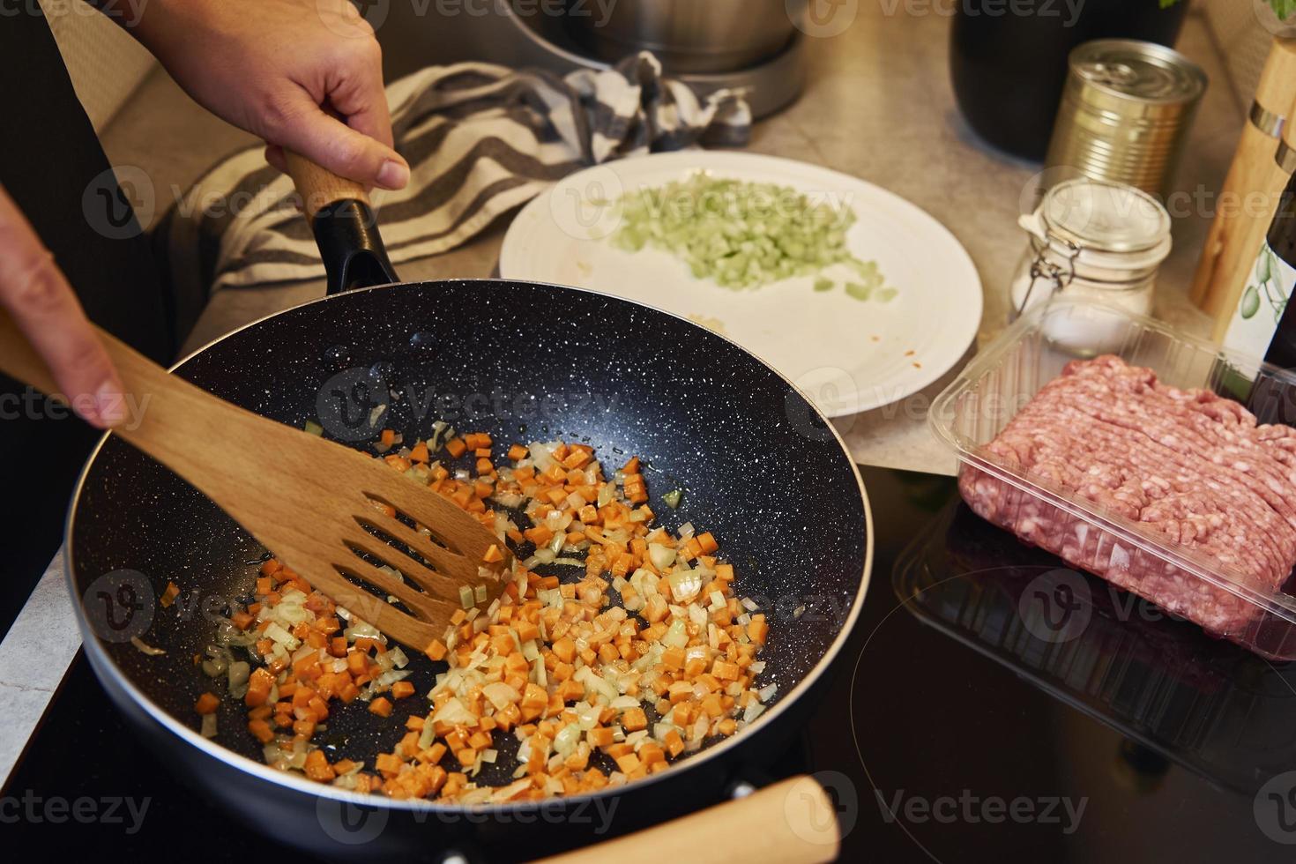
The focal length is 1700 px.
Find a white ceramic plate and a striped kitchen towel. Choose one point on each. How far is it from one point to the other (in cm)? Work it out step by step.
White ceramic plate: pixel (775, 311), depth ≈ 99.0 cm
Striped kitchen towel: pixel (452, 167), depth ≈ 105.1 cm
Difference across the image ≈ 21.6 cm
Depth difference = 105.1 - 99.0 = 6.1 cm
Total distance = √(difference across the image² + depth difference²) = √(21.6² + 6.1²) = 22.4 cm
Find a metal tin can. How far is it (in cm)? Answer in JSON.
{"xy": [1125, 113], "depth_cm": 97.8}
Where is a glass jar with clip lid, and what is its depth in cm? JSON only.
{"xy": [1092, 253], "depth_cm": 91.8}
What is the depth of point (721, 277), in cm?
100.6
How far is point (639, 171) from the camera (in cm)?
107.7
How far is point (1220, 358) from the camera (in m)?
0.891
